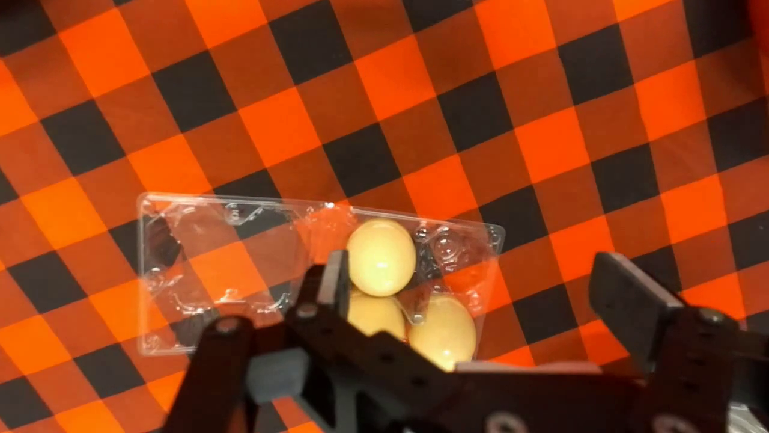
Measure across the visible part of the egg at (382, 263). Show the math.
Actual size ~ 4.8 cm
Edges: (377, 218), (386, 296)
Size in the image = sqrt((386 - 377)**2 + (296 - 218)**2) = 79 px
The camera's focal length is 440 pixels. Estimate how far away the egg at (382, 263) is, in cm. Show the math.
Depth = focal length * actual size / size in the image = 440 * 4.8 / 79 = 26.7 cm
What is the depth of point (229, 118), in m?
0.28
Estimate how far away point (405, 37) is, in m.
0.27
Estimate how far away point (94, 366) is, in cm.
33.1
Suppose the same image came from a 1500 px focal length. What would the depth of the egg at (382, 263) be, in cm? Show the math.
Depth = focal length * actual size / size in the image = 1500 * 4.8 / 79 = 91.1 cm
